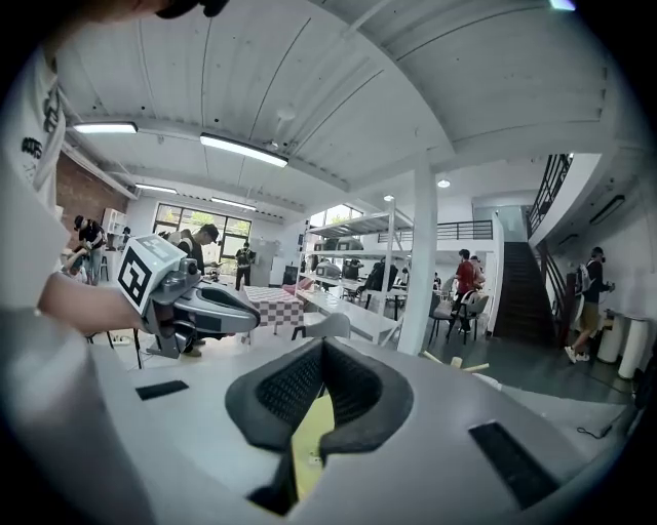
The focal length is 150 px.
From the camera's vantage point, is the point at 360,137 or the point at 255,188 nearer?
the point at 360,137

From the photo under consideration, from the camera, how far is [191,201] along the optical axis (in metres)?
3.939

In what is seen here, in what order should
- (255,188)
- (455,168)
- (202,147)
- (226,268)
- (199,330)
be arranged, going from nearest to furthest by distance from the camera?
(199,330)
(455,168)
(202,147)
(255,188)
(226,268)

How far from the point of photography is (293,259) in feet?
19.047

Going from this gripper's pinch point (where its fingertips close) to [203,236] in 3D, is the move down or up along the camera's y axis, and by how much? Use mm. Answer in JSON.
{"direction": "up", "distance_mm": 301}

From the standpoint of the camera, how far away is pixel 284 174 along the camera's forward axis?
107.35 inches

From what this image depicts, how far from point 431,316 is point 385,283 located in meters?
1.075

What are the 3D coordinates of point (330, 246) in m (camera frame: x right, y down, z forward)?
(0.033, -0.216, 2.592)

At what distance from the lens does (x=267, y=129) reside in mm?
1598

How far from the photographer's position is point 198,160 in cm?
209.7

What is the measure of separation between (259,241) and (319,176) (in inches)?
136.56

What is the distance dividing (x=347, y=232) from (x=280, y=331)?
201.9cm

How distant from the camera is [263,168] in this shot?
2537 mm

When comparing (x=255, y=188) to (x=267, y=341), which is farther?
(x=255, y=188)

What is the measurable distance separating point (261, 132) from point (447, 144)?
229.7cm

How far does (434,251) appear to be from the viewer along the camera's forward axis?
161.7 centimetres

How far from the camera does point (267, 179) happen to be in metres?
2.946

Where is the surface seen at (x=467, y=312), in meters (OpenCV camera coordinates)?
(2.118, 0.804, 1.817)

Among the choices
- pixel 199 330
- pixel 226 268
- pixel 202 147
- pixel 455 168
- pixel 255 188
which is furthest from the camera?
pixel 226 268

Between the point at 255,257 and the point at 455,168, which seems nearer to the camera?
the point at 455,168

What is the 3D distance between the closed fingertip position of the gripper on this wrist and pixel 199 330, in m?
0.155

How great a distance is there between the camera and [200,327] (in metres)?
0.141

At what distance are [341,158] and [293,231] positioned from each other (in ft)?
12.826

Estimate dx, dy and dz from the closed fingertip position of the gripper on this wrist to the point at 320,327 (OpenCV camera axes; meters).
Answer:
(-0.063, 0.602, 1.306)

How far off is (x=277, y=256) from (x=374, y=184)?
4.251 meters

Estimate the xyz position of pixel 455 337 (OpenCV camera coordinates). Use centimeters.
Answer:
(210.3, 130.1, 197.5)

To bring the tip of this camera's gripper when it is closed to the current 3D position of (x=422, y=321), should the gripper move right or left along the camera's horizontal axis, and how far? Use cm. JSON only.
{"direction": "right", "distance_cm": 107.6}
